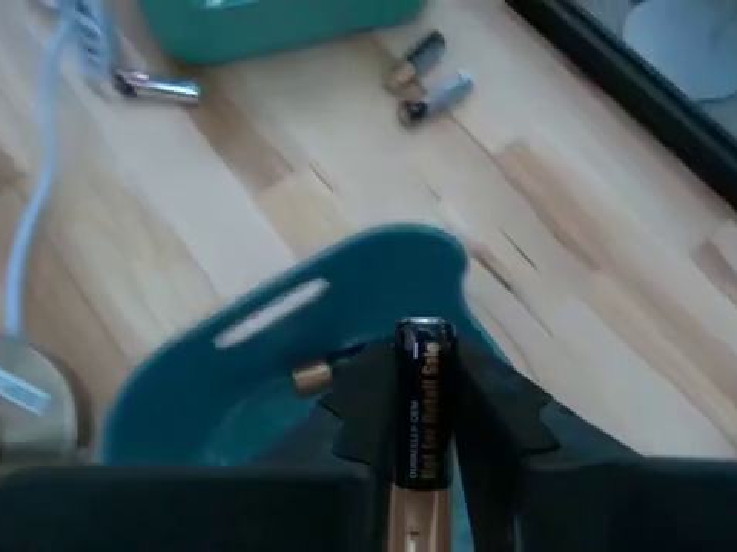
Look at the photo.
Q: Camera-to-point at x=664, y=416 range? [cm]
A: The depth is 24.7 cm.
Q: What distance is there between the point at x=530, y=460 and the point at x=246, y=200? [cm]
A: Around 23.9 cm, point to point.
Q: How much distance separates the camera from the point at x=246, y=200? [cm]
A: Approximately 27.4 cm.
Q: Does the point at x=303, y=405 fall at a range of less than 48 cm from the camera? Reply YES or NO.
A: YES
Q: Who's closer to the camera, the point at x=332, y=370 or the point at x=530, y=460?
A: The nearer one is the point at x=530, y=460.
